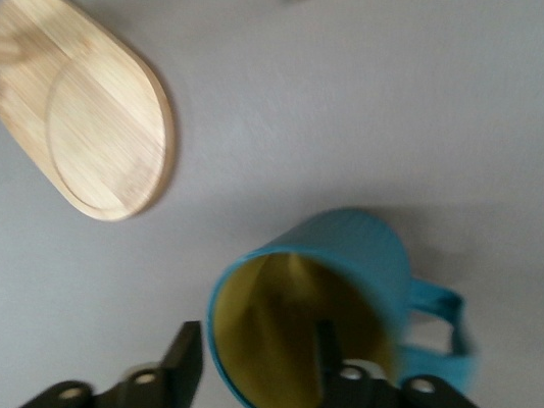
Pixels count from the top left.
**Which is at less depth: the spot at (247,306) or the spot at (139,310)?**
Between the spot at (247,306) and the spot at (139,310), the one closer to the camera is the spot at (247,306).

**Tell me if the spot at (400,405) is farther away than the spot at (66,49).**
nope

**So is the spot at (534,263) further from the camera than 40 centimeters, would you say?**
nope

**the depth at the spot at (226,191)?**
Seen from the camera, the spot at (226,191) lies at a depth of 28.0 centimeters.

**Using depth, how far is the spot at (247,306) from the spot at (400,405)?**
Going straight from the spot at (247,306) to the spot at (400,405) covers 10.6 centimeters.

